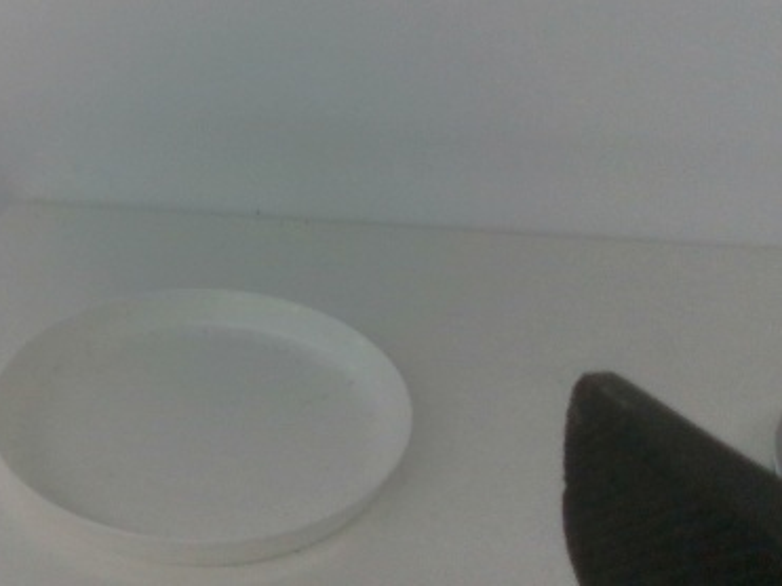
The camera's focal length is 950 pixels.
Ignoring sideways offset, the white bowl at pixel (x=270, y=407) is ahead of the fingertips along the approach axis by 28 centimeters.
